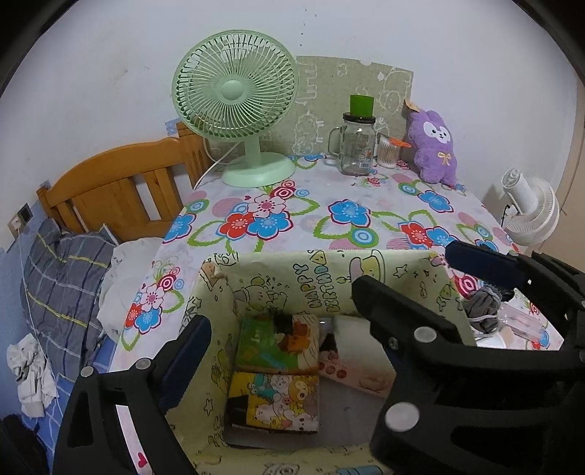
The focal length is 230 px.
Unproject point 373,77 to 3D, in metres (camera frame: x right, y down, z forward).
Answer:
(0.204, -0.462, 0.421)

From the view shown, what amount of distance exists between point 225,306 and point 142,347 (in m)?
0.14

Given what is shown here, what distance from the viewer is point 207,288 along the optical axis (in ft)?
0.52

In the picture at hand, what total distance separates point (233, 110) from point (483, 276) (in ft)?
1.27

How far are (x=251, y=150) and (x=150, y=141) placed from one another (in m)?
0.35

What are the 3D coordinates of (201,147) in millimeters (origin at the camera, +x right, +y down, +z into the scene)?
(-253, -291, 521)

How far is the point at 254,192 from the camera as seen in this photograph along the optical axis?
0.44m

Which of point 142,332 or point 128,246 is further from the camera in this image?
point 128,246

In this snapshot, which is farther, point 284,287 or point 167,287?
point 167,287

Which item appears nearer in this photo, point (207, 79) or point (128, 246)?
point (207, 79)

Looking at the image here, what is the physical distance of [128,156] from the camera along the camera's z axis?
49.9 cm

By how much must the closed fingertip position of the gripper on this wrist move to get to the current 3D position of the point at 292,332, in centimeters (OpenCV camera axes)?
(-0.2, 3.2, 5.6)

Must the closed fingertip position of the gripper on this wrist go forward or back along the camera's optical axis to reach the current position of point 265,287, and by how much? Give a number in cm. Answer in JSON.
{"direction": "forward", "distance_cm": 5.8}

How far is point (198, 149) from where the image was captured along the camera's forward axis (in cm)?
51.7

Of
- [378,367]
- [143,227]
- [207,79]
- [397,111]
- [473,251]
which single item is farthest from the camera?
[143,227]

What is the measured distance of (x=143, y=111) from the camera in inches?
17.16

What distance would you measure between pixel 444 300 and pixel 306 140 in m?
0.55

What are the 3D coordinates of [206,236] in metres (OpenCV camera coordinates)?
(-0.142, -0.031, 0.344)

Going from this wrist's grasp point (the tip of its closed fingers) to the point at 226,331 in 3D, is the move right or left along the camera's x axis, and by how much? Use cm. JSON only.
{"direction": "left", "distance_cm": 5.9}

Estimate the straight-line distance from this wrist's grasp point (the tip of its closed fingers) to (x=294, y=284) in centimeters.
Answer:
5.4

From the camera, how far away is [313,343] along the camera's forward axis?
0.18 meters

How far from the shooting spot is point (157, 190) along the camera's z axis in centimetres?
60.1

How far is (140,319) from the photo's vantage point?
23.2cm

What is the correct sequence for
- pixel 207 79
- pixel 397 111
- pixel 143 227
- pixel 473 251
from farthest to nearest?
1. pixel 143 227
2. pixel 397 111
3. pixel 207 79
4. pixel 473 251

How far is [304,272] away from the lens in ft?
0.58

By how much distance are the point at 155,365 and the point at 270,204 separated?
1.195 ft

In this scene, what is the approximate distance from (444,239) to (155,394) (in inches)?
16.30
